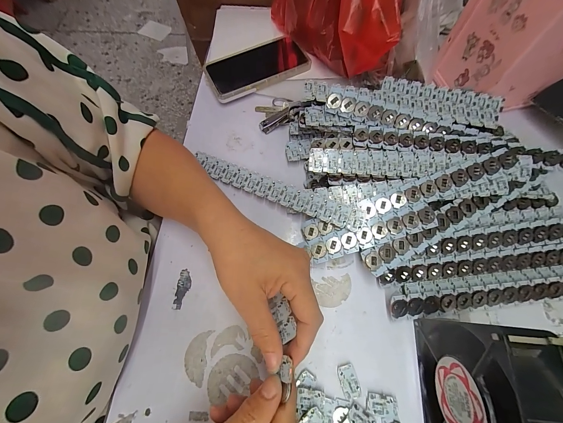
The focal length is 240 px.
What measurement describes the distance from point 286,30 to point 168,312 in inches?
18.50

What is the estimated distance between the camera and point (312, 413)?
232 mm

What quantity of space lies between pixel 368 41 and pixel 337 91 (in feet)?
0.271

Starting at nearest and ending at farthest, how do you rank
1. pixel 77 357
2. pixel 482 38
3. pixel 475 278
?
pixel 77 357 < pixel 475 278 < pixel 482 38

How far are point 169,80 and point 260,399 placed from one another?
5.717ft

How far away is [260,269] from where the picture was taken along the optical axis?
0.186 meters

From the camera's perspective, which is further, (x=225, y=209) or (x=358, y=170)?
(x=358, y=170)

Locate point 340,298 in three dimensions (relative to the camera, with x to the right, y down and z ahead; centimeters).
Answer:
(7.0, 10.2, 28.3)

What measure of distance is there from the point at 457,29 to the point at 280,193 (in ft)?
1.124

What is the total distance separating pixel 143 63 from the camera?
156.4cm

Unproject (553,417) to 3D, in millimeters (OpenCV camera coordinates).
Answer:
(167, 126, 147)

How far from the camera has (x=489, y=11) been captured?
0.292 meters

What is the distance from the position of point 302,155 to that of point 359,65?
0.145 m

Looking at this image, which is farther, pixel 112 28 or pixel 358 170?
pixel 112 28

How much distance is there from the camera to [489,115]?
0.306m

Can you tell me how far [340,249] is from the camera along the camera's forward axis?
27.5cm

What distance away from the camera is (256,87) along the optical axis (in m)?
0.382

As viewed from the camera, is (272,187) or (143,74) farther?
(143,74)

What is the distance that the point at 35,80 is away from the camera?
174 mm

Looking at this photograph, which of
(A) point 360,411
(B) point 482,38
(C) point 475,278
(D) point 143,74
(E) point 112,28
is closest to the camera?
(A) point 360,411

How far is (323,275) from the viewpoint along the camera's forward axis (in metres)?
0.292

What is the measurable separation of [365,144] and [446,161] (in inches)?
3.80

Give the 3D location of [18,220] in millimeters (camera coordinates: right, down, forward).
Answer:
(-175, 6, 159)
